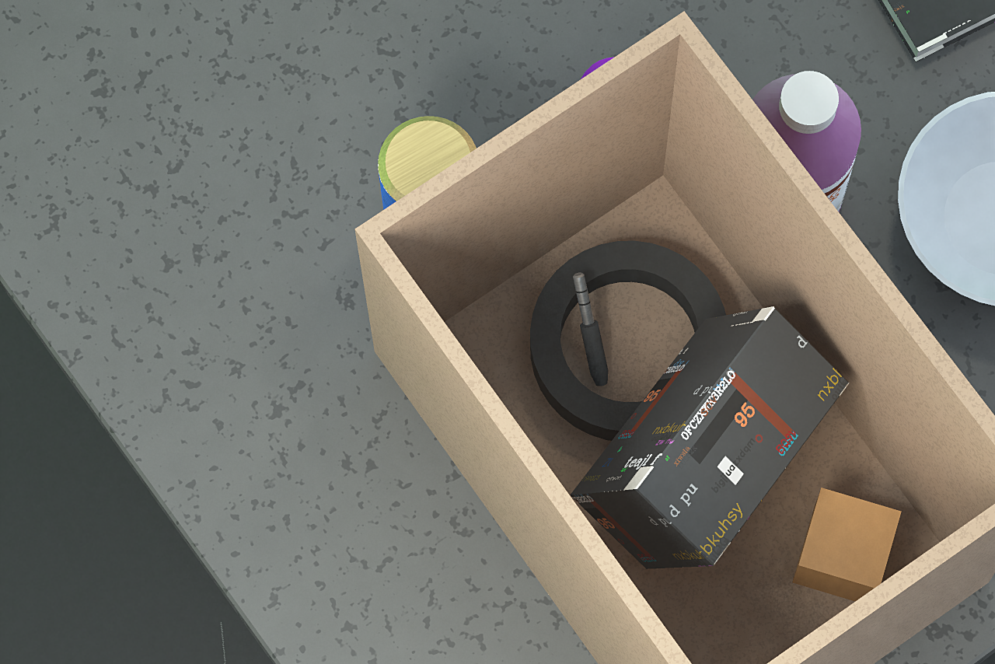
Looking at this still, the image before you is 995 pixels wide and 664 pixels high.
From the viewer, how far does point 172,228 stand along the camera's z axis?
1861 millimetres

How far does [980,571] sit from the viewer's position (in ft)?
5.646

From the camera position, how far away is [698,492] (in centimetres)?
168.8

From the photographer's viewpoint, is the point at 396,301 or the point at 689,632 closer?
the point at 396,301

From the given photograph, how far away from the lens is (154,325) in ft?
6.053

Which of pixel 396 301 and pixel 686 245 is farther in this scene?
pixel 686 245

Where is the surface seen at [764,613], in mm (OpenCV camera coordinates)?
(145, 152, 1793)

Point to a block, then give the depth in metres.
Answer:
[846, 545], 1.758 metres

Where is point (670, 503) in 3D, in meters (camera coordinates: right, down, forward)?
(0.088, 0.087, 1.681)

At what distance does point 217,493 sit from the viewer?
71.56 inches

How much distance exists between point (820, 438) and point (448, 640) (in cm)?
23.3

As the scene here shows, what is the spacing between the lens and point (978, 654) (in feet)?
5.869

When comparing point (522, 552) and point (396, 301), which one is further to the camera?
point (522, 552)

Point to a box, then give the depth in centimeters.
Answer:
(710, 439), 169.4 centimeters

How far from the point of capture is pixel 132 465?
72.05 inches

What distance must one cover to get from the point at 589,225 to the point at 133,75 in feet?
0.903

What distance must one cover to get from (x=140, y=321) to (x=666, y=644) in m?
0.423

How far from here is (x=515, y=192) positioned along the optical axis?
171.3 centimetres

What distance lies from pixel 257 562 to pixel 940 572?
39.9 cm
